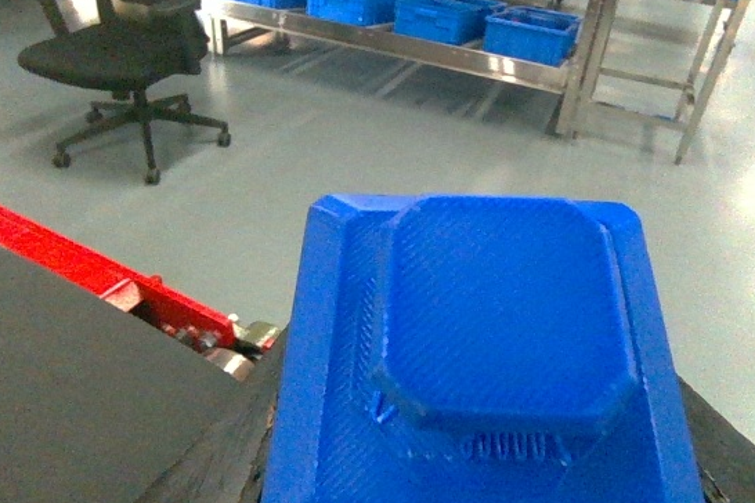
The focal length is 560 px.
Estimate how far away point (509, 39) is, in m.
2.440
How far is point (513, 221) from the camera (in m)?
0.071
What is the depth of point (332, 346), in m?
0.067
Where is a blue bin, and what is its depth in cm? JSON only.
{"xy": [527, 33], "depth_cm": 240.4}
